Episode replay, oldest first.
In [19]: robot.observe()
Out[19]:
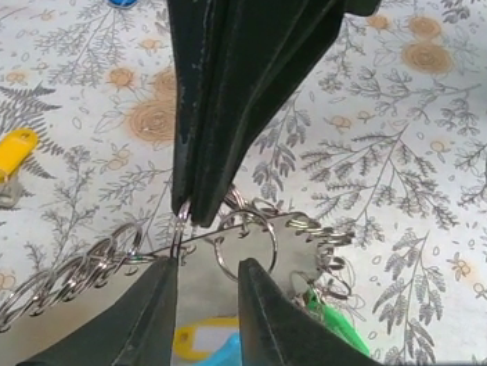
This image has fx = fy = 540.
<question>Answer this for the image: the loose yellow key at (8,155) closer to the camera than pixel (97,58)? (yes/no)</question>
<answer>yes</answer>
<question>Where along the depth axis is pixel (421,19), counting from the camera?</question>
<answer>approx. 47.0 centimetres</answer>
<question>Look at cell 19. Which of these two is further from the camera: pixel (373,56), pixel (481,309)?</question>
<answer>pixel (373,56)</answer>
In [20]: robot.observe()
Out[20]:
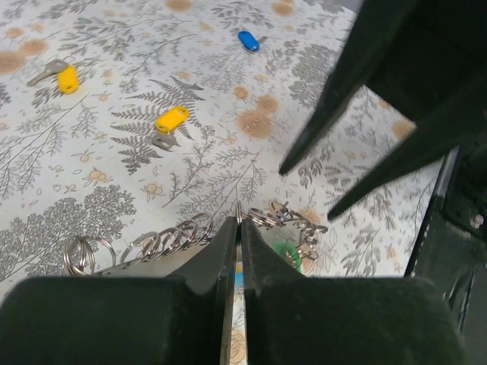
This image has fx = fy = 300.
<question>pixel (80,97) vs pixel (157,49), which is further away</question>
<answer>pixel (157,49)</answer>
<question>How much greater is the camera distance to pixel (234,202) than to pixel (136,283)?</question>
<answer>approx. 28.3 centimetres</answer>
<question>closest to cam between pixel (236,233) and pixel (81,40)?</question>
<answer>pixel (236,233)</answer>
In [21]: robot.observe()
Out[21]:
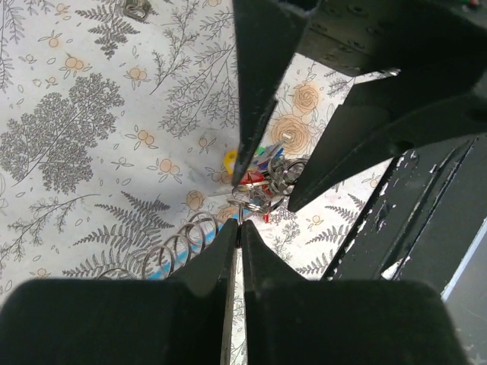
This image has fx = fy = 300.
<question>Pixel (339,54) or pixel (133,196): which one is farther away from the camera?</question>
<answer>pixel (133,196)</answer>
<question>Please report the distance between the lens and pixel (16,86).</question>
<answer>approx. 27.5 centimetres</answer>
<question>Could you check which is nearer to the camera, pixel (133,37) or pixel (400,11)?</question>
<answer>pixel (400,11)</answer>
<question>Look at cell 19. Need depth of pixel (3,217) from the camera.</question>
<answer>approx. 32.3 centimetres</answer>
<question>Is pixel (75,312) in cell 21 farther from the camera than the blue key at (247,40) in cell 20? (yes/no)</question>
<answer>no</answer>
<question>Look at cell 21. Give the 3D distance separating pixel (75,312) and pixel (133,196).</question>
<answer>approx. 27.0 centimetres</answer>
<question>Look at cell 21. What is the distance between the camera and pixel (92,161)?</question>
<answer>approx. 28.3 centimetres</answer>
